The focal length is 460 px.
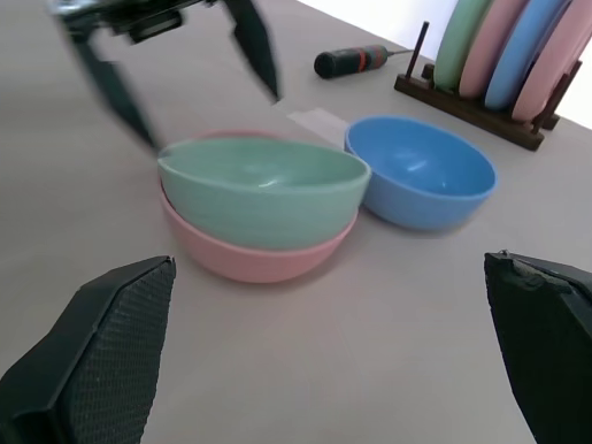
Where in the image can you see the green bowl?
(263, 189)

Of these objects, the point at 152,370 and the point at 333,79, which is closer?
the point at 152,370

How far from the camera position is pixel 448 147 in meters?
0.429

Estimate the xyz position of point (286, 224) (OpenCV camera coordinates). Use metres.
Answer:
(-0.005, 0.002, 0.255)

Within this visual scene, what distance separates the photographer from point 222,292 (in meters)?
0.285

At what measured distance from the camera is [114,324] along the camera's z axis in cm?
6.9

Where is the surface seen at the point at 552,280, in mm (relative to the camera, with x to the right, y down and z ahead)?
(43, 10, 77)

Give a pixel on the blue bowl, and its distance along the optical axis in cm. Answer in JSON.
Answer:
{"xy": [423, 173], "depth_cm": 43.2}

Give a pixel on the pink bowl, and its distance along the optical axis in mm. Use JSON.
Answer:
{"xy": [256, 257], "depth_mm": 265}

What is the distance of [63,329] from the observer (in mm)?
66

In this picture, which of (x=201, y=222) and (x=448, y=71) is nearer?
(x=201, y=222)

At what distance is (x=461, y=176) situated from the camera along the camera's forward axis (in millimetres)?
420

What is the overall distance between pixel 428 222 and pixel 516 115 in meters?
0.316

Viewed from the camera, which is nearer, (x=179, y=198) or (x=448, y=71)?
(x=179, y=198)

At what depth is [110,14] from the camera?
254 mm

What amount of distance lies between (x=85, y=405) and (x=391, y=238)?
12.63 inches

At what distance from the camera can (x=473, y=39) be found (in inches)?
22.73

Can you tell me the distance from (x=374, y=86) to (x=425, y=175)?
262 millimetres

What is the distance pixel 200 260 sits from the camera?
0.284 meters

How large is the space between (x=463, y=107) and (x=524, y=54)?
0.103 m
